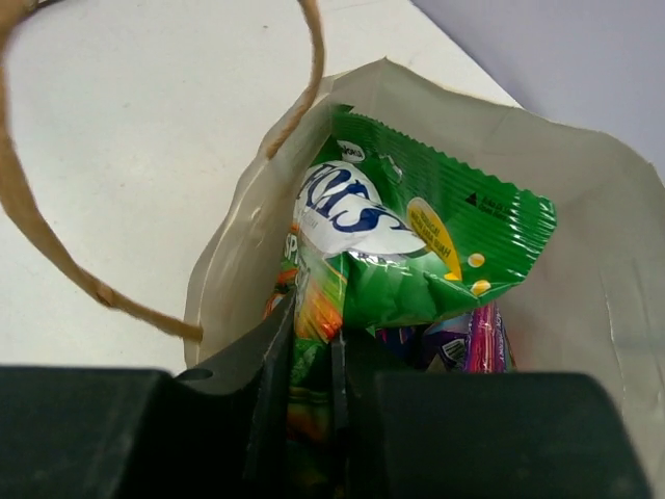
### Depth of point [187, 257] from the viewer?
It's about 0.394 m away.

### Please compare point [411, 301] and point [255, 387] and say which is nearer to the camera.
Pretty sure it's point [255, 387].

### Check whether the distance from the camera to point [515, 41] is below 0.3 m.
No

